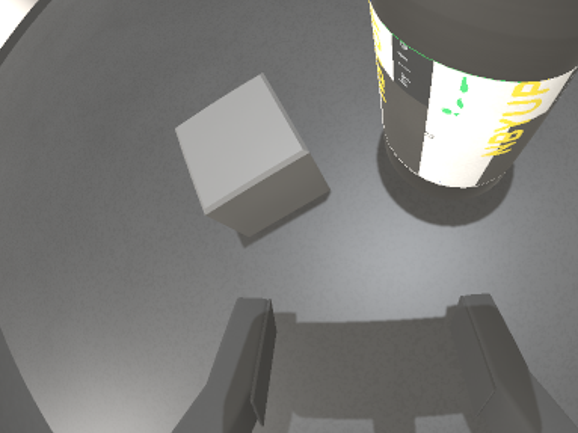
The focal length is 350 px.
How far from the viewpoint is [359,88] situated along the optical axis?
0.473 ft

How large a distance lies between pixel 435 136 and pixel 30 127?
0.292 metres

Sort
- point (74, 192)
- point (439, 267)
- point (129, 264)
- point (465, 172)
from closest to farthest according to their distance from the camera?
point (465, 172) < point (439, 267) < point (129, 264) < point (74, 192)

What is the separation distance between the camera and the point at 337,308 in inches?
4.89

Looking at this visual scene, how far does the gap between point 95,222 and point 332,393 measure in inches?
5.77

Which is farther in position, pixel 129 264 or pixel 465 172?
pixel 129 264

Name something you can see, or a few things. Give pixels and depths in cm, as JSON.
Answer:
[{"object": "cube", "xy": [249, 159], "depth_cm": 10.6}, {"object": "bottle", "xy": [477, 47], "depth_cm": 4.6}]

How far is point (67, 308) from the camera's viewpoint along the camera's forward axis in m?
0.165

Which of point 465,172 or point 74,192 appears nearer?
point 465,172

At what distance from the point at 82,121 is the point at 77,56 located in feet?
0.264

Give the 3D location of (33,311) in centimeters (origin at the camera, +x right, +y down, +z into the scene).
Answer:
(-16.3, 5.9, 17.4)

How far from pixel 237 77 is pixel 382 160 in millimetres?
86

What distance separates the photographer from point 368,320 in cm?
12.0

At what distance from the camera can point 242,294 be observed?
0.447 ft

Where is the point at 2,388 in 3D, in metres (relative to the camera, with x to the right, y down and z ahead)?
(-1.782, 1.031, 1.435)

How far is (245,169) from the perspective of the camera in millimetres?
106

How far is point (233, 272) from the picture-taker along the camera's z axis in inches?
5.50

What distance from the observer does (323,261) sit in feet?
0.426
